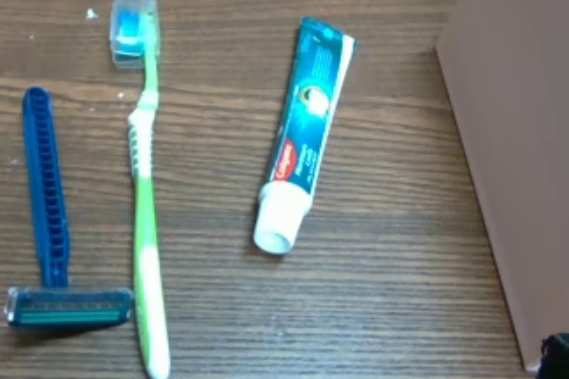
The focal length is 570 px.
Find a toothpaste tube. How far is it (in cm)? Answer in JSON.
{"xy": [324, 53], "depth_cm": 29.3}
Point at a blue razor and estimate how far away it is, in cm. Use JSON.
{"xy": [43, 307], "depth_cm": 18.6}
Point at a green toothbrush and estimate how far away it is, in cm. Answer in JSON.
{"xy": [137, 50], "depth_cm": 27.9}
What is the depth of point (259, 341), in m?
0.21
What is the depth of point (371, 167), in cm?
26.7
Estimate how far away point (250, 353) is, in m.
0.21
